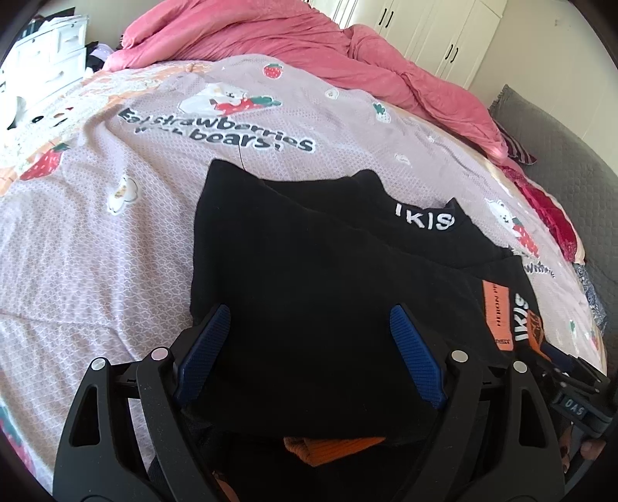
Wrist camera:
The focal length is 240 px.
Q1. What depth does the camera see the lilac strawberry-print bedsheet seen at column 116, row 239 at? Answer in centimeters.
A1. 11.2 centimetres

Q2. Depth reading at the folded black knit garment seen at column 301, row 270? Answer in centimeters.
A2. 13.6 centimetres

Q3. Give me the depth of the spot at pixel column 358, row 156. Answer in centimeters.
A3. 27.3 centimetres

